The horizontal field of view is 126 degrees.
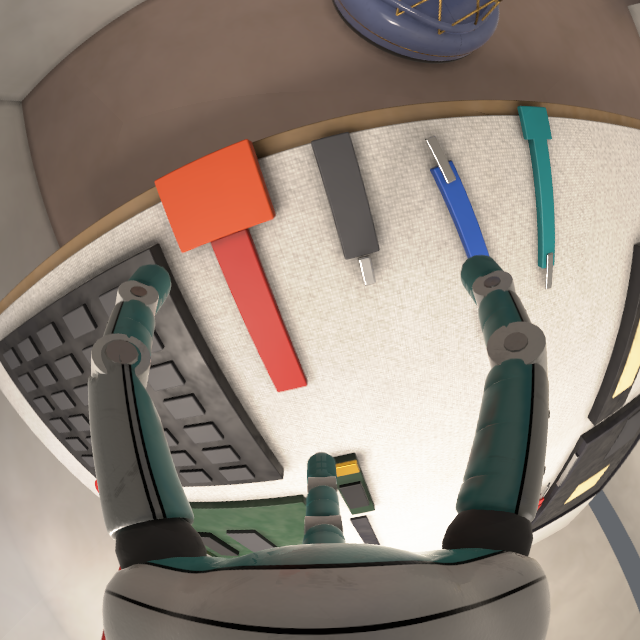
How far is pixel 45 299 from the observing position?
0.957ft

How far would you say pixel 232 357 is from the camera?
0.343 meters

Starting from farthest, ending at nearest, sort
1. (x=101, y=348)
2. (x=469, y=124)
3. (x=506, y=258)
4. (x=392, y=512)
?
(x=392, y=512)
(x=506, y=258)
(x=469, y=124)
(x=101, y=348)

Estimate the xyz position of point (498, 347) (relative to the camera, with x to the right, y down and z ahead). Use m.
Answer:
(0.049, 0.007, 0.069)

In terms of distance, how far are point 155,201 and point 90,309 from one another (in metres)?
0.156

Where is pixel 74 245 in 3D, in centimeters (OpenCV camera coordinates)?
(-31.3, -9.5, 27.0)

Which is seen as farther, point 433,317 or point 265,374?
point 265,374

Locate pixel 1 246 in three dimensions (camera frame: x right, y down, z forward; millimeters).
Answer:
(-1204, -278, 595)

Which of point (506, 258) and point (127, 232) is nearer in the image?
point (127, 232)

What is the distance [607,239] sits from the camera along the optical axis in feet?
0.912

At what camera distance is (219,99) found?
29.30 inches

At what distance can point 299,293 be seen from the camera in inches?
12.14

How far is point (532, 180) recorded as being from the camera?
0.818ft

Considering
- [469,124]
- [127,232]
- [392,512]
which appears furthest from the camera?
[392,512]

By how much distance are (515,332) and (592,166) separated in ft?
1.355

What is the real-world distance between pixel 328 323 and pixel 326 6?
1.115 m

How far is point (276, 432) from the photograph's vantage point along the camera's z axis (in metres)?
0.409

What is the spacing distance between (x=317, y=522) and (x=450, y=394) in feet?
1.104

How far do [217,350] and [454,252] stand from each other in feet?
0.978

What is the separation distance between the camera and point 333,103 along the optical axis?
776 millimetres

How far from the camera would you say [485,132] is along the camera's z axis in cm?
22.8

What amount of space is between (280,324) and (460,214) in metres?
0.223

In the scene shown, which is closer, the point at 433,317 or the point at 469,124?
the point at 469,124
